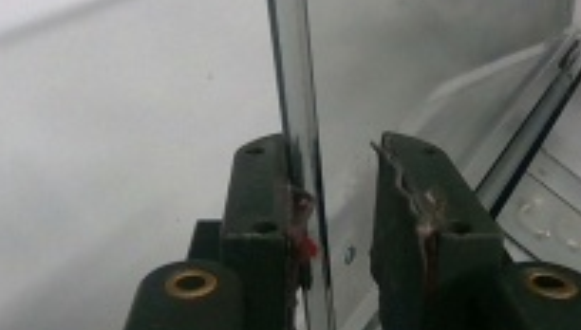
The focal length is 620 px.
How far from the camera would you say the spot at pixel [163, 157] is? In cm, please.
I'd estimate 18.0 cm.
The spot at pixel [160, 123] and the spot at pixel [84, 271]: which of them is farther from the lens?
Farther: the spot at pixel [160, 123]
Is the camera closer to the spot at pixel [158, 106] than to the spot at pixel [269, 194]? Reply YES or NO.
NO
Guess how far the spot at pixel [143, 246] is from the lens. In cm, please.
I'd estimate 15.8 cm.
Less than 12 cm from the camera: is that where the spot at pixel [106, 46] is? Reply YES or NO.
NO
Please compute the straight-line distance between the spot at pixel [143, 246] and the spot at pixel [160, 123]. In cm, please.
Just about 4.4 cm.
